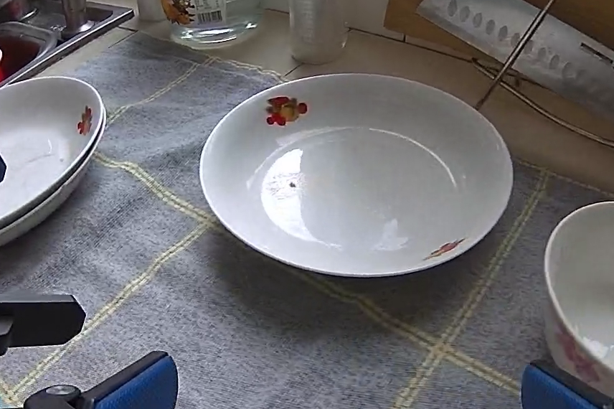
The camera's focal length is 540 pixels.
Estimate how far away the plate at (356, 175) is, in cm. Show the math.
Actual size ≈ 17.2 cm
Edges: (199, 175), (513, 175)
Size in pixels = 513 - 199 = 314 px
Distance from the camera = focal length * actual size / size in pixels = 540 * 17.2 / 314 = 29.6 cm
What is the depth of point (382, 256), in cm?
27.7
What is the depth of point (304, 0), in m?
0.40
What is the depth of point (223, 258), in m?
0.28
